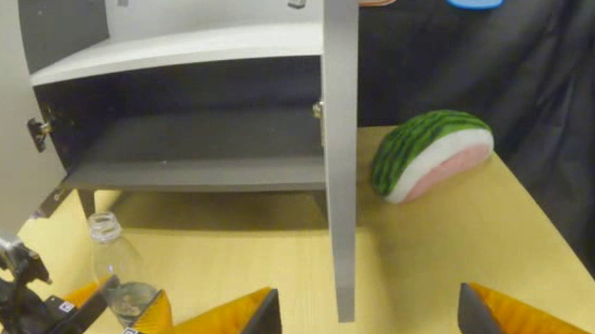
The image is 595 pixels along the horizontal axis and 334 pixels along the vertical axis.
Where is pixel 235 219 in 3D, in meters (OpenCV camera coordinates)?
(-0.120, 0.113, 0.637)

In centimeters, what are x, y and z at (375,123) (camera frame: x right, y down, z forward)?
(19.7, -12.5, 84.4)

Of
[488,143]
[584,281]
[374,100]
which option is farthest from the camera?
[374,100]

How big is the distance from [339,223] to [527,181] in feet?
3.14

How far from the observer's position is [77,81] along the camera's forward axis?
0.64 metres

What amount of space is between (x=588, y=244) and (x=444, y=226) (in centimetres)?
73.1

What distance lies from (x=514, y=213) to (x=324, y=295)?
38.9cm

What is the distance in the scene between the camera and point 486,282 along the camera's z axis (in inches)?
17.29

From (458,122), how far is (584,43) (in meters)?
0.54

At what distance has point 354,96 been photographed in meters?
0.17

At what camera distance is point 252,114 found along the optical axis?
0.73 meters

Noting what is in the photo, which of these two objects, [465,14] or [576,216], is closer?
[465,14]

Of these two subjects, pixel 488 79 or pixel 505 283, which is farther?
pixel 488 79

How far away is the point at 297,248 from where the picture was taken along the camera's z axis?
56.3cm

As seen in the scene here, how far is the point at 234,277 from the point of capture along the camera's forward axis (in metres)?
0.52

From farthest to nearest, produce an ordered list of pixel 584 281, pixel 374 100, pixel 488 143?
1. pixel 374 100
2. pixel 488 143
3. pixel 584 281

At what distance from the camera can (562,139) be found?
796mm

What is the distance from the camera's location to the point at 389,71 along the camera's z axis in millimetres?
749

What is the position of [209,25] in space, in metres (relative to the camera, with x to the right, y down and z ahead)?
(-0.201, -0.335, 0.657)

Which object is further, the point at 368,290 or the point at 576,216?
the point at 576,216

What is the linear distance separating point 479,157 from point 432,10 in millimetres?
390

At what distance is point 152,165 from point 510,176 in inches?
28.27

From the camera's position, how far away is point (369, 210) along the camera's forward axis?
0.61 m
